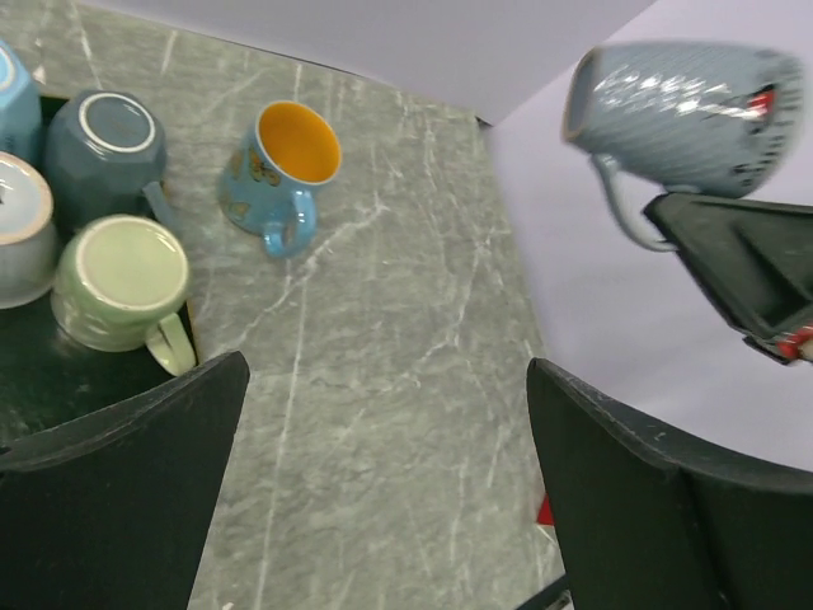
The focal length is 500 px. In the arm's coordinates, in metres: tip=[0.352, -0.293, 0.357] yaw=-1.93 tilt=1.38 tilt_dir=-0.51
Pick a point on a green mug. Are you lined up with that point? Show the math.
Green mug: at (121, 281)
Where the gripper would land if it went straight down: (137, 473)
Error right in the picture: about -0.055 m
Error up in the picture: about 0.113 m
Picture right, in the arm's axes = (cos(yaw), sin(yaw)) = (cos(-1.93), sin(-1.93)) = (-0.352, -0.936)
Picture up, in the arm's axes = (-sin(yaw), cos(yaw)) = (0.936, -0.352)
Move = error right * picture right + error up * picture up = -0.055 * (-0.352, -0.936) + 0.113 * (0.936, -0.352) = (0.125, 0.012) m
New position = tip + move = (0.352, -0.293) + (0.125, 0.012) = (0.477, -0.281) m
Distance to move = sqrt(0.125^2 + 0.012^2) = 0.126 m
Lined up (within 0.02 m)? 0.126 >= 0.02, so no
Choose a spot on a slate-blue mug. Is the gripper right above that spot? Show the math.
Slate-blue mug: at (108, 140)
Where the gripper would land if it went straight down: (137, 473)
Error right in the picture: about -0.090 m
Error up in the picture: about 0.201 m
Picture right, in the arm's axes = (cos(yaw), sin(yaw)) = (cos(-1.93), sin(-1.93)) = (-0.352, -0.936)
Picture up, in the arm's axes = (-sin(yaw), cos(yaw)) = (0.936, -0.352)
Move = error right * picture right + error up * picture up = -0.090 * (-0.352, -0.936) + 0.201 * (0.936, -0.352) = (0.220, 0.013) m
New position = tip + move = (0.352, -0.293) + (0.220, 0.013) = (0.572, -0.280) m
Distance to move = sqrt(0.220^2 + 0.013^2) = 0.220 m
Lined up (within 0.02 m)? 0.220 >= 0.02, so no
